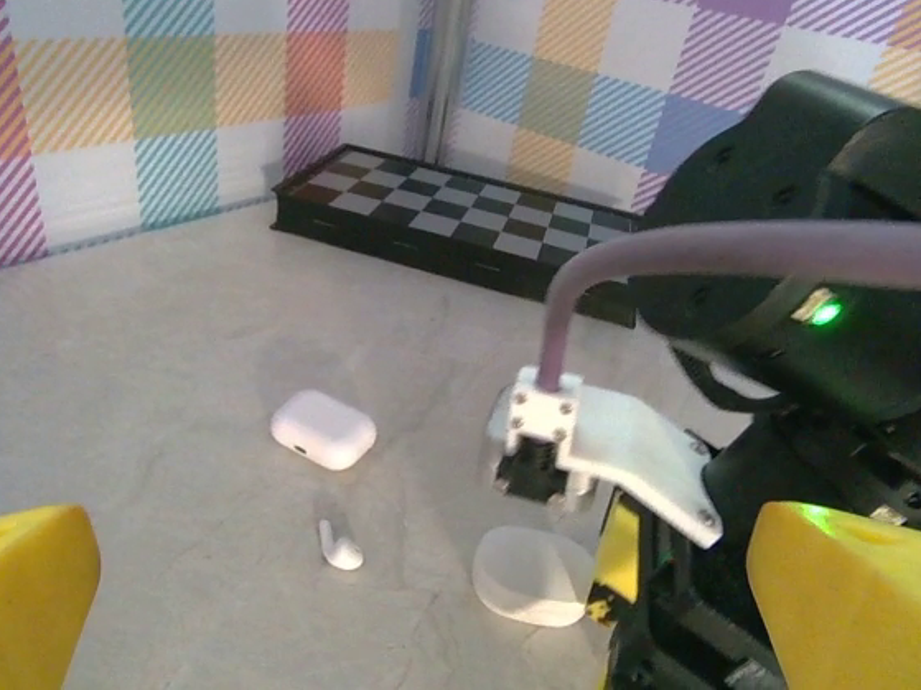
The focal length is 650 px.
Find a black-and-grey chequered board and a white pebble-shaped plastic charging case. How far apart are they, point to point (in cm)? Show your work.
Black-and-grey chequered board: pixel (537, 228), depth ≈ 63.2 cm
White pebble-shaped plastic charging case: pixel (315, 425), depth ≈ 37.7 cm
Gap across the image ≈ 22.7 cm
Depth gap = 63.2 - 37.7 = 25.5 cm
Distance = √(gap across the image² + depth gap²) = √(22.7² + 25.5²) = 34.1 cm
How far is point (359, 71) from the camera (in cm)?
76.9
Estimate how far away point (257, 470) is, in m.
0.368
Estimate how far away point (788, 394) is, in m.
0.152
